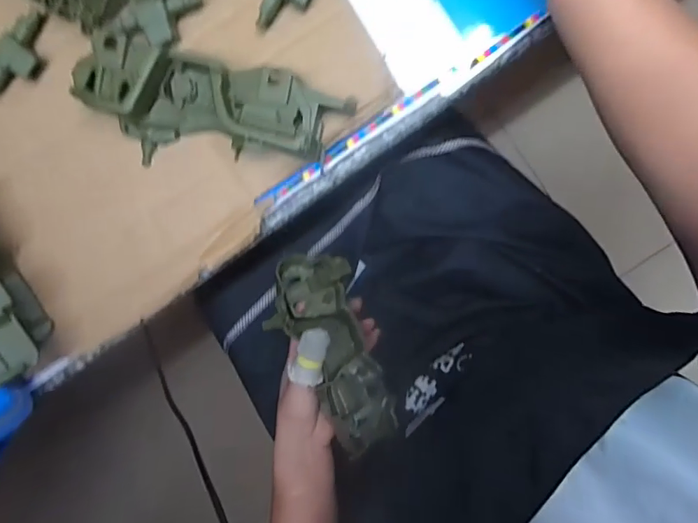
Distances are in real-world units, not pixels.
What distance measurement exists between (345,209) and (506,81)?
0.656 metres

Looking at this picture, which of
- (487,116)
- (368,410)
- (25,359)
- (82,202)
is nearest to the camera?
(25,359)

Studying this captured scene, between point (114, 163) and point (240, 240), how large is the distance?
0.354 feet

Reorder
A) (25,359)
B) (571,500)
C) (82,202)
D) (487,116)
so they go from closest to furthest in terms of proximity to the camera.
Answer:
(571,500)
(25,359)
(82,202)
(487,116)

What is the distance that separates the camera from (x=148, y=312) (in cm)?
36.5

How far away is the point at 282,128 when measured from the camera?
12.37 inches

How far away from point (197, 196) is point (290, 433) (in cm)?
21.7

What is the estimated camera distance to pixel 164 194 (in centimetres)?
35.3

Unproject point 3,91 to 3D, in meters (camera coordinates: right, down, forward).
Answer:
(-0.247, -0.121, 0.338)

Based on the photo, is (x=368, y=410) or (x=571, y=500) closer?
(x=571, y=500)

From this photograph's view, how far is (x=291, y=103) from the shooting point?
12.30 inches

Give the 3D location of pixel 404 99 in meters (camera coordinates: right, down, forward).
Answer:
(0.040, -0.116, 0.338)

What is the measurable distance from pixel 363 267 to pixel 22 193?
1.007 feet

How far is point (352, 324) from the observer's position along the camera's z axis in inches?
17.16

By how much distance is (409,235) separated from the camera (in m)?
0.481

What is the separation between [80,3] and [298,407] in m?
0.340

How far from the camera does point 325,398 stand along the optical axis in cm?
42.3

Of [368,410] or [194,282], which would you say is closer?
[194,282]

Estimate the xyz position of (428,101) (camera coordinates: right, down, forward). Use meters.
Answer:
(0.057, -0.115, 0.339)

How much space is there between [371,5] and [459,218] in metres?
0.210

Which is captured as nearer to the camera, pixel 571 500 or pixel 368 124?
pixel 571 500

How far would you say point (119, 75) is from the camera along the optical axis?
0.318 metres

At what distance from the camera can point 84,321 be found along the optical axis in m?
0.368
